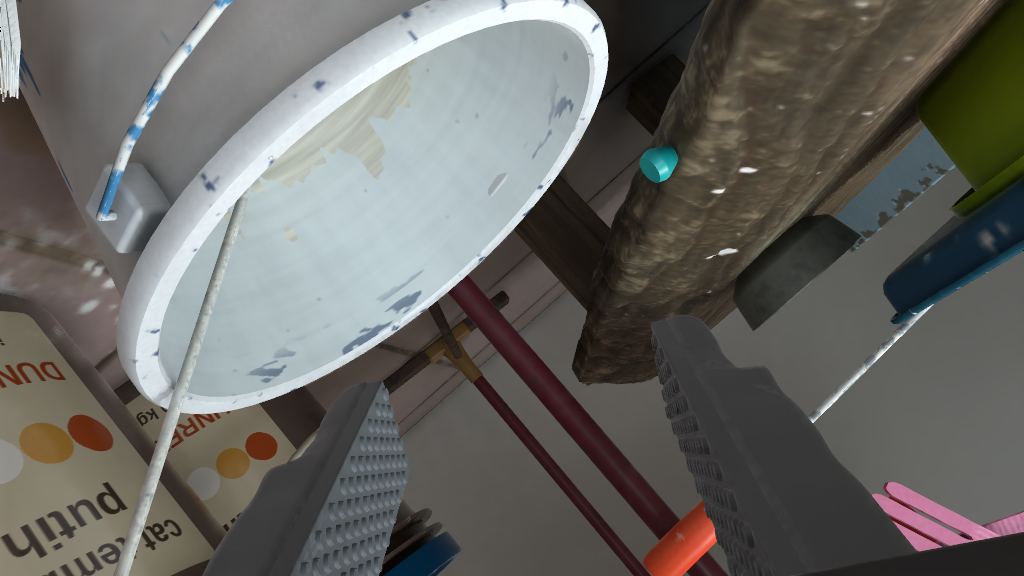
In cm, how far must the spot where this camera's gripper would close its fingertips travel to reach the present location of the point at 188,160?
20.3

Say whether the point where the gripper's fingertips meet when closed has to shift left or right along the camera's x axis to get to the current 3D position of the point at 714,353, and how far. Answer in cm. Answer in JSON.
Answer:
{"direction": "right", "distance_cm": 3.5}

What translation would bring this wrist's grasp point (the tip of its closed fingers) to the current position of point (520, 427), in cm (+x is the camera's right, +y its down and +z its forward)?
(1.3, 24.0, 135.3)

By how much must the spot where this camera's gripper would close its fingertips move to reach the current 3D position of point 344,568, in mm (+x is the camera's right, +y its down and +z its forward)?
(-31, 21, -51)

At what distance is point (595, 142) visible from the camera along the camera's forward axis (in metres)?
1.303

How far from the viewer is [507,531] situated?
6.631 ft

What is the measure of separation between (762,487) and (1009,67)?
0.457m

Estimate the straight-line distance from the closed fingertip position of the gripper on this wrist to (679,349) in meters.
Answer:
0.041

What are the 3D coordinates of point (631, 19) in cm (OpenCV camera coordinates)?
(15.1, -33.8, 101.7)

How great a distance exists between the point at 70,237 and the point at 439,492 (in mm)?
1566

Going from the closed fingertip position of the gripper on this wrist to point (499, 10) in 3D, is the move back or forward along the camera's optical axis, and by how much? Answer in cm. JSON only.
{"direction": "forward", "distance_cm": 14.8}

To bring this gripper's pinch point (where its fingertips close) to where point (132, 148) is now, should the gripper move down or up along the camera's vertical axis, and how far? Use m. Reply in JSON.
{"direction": "up", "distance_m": 0.078}

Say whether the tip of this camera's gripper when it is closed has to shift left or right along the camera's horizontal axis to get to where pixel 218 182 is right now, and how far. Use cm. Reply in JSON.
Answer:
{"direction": "left", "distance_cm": 11.1}

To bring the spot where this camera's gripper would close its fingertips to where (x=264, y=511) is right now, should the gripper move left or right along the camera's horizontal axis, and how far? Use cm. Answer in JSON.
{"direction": "left", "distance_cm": 4.3}

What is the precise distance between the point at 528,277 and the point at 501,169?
1147mm

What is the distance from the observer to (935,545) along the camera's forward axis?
58.8 centimetres

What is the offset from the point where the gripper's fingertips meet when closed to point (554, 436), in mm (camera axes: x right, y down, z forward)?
(104, 350, 1856)

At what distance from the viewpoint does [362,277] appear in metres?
0.572

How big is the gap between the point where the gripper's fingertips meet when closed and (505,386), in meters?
1.911

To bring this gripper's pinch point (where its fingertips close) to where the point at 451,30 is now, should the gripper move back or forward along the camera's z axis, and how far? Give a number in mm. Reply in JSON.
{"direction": "forward", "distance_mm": 135}
